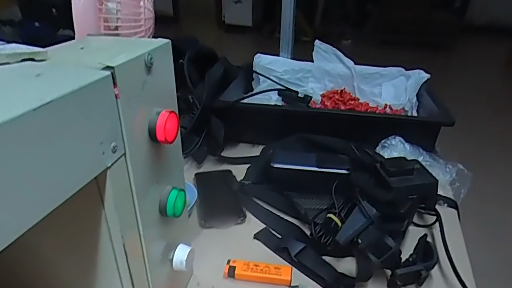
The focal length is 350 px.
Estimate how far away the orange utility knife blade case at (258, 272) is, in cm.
42.8
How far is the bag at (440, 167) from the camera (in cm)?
62.4
